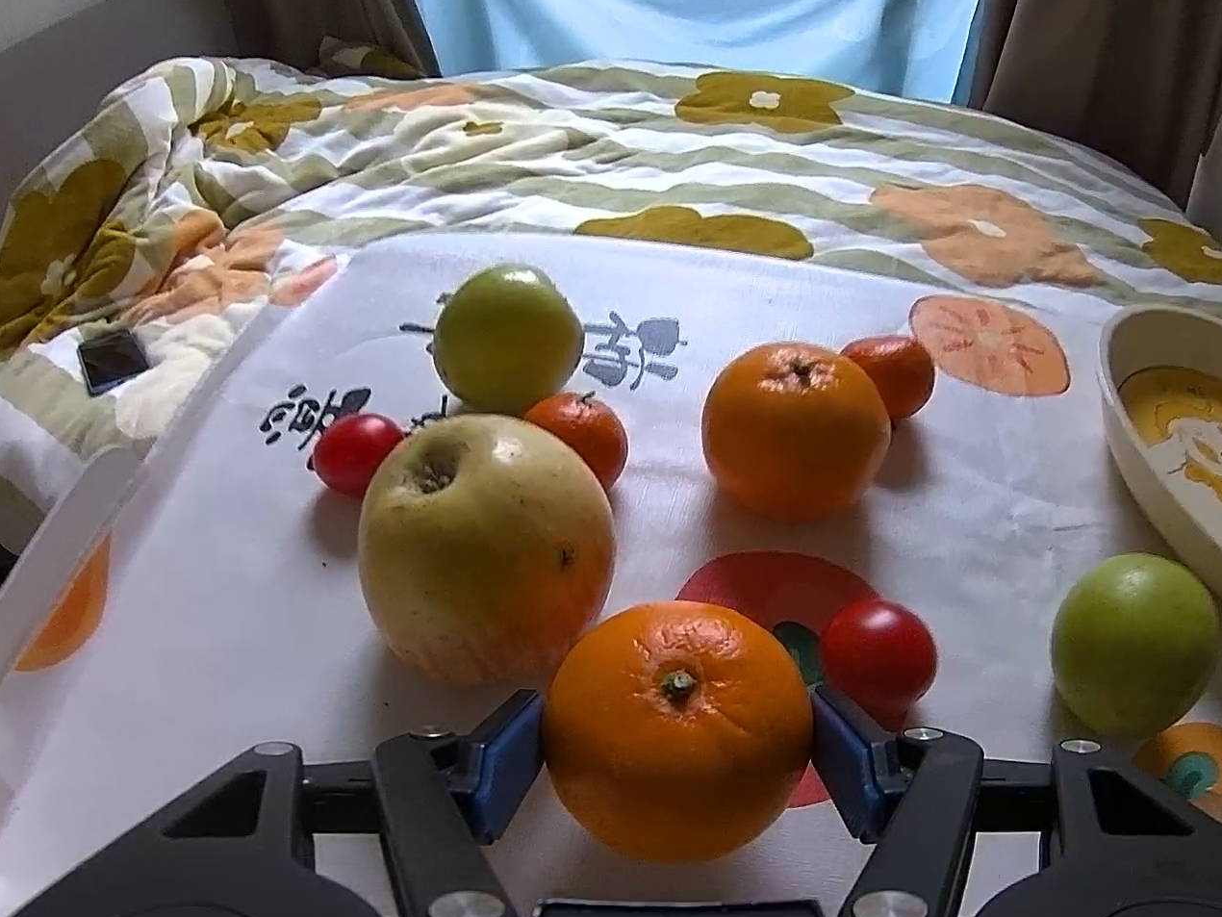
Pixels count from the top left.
In normalised coordinates running from -1 at the left edge to +1 at the right edge, is the phone located at (x=111, y=358)'s horizontal coordinate negative or positive?
Negative.
In standard pixel coordinates, does the phone located at (x=111, y=358) have a larger x-coordinate than the large orange located at (x=677, y=718)?
No.
If the camera fired its flash, would the large orange located at (x=677, y=718) catch less of that light than the phone located at (x=111, y=358)?
No.
Of the two sideways gaps around the cream bowl located at (x=1142, y=336), is the gap to the left border the smaller one?
No.
In a depth map coloured red for near and blue for far, would the phone located at (x=111, y=358) be bluer than the large orange located at (x=677, y=718)?
Yes.
